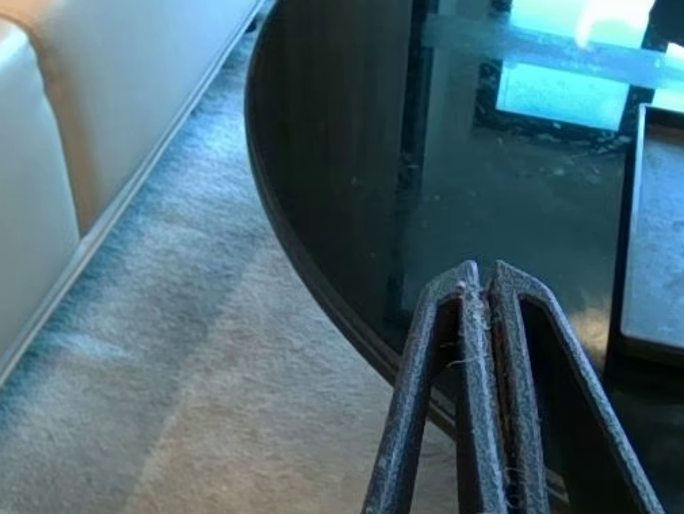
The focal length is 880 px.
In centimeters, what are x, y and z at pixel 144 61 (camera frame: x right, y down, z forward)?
(-22.6, -22.1, 106.2)

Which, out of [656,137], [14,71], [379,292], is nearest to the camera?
[379,292]

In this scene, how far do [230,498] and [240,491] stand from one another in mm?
12

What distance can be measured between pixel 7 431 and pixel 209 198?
0.448 metres

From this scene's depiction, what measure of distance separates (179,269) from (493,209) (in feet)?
2.241

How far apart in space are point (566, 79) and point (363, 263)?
276 millimetres

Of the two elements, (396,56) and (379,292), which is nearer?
(379,292)

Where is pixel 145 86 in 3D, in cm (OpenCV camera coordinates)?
(-22.7, -19.6, 107.3)

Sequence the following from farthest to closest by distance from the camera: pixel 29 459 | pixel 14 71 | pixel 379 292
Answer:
pixel 29 459 → pixel 14 71 → pixel 379 292

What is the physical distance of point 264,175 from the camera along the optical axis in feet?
1.986

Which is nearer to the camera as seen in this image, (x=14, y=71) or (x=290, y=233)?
(x=290, y=233)

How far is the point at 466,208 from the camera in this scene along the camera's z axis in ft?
1.925

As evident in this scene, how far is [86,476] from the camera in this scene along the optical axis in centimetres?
94.8

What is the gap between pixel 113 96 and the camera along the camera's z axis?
992 millimetres

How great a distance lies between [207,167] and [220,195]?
70mm

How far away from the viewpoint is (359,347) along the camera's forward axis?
1.636 ft

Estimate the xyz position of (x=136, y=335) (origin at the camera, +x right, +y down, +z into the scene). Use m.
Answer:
(-0.252, 0.099, 1.102)

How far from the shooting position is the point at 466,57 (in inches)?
28.70

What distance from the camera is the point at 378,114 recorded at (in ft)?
2.182

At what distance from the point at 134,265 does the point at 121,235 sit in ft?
0.221

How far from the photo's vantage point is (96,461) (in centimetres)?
96.1

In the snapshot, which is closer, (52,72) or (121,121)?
(52,72)

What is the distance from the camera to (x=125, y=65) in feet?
3.321
